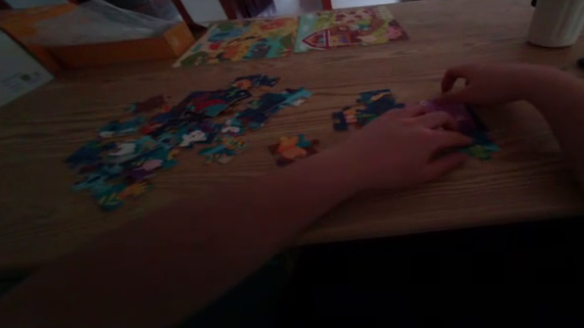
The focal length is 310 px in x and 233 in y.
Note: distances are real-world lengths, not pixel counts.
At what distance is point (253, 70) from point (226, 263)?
401 millimetres

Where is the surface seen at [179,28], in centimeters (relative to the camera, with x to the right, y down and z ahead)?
(-24.2, -38.1, 65.5)

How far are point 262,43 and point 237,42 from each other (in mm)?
65

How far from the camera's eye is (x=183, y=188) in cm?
35.2

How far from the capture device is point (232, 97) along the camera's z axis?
1.586 ft

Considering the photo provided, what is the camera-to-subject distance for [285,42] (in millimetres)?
617

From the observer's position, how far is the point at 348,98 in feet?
1.37

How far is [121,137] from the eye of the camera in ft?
1.54

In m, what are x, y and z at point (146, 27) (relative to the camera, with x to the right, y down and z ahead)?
(-0.285, -0.351, 0.613)

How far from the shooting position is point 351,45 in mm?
548

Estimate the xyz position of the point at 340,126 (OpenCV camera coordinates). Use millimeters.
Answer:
(60, -60, 384)

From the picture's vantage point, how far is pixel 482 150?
0.30m

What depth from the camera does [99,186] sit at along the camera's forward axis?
0.41m

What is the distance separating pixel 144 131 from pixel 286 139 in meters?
0.20

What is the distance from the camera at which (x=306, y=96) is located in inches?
17.55
